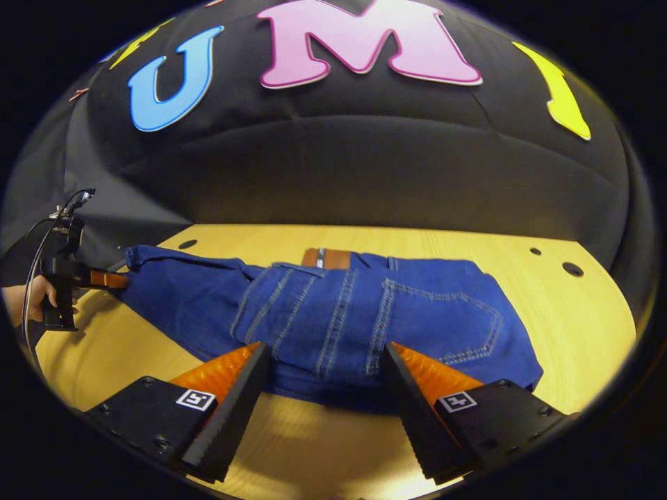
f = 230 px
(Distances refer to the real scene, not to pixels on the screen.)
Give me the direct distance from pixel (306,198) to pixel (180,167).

375 millimeters

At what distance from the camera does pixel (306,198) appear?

480 millimeters

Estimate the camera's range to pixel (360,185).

427 millimeters

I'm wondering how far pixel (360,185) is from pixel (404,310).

304 millimeters

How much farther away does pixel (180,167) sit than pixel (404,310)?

245 millimeters

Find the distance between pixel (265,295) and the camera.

220 millimeters

